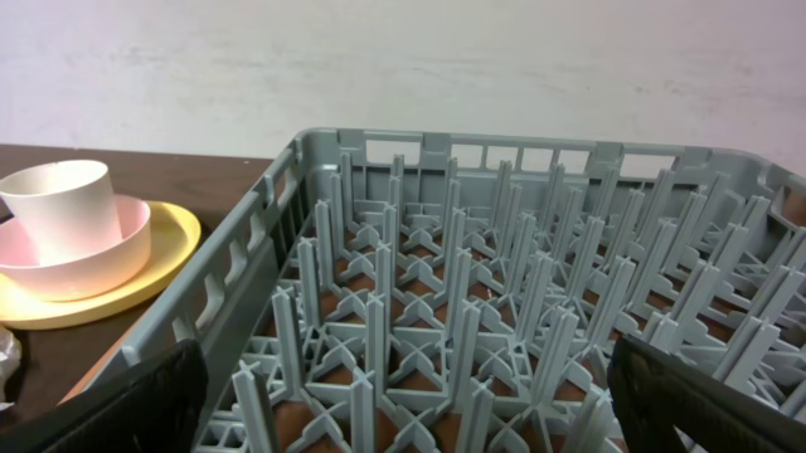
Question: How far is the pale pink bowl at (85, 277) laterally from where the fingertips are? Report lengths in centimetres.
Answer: Left by 25.1 cm.

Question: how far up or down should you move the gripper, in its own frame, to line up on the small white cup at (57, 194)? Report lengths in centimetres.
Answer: Down by 3.8 cm.

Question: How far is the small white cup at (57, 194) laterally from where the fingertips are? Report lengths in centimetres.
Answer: Left by 26.8 cm.

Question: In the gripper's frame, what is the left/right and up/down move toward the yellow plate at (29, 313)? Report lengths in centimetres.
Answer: Left by 28.9 cm; down by 12.3 cm.

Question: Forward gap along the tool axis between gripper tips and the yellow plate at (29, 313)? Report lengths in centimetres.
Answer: Roughly 18.4 cm.

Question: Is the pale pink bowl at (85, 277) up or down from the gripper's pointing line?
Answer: Down.

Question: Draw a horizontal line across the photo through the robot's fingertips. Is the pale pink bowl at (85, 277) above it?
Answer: Yes.

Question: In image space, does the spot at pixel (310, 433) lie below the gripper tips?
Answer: Yes.

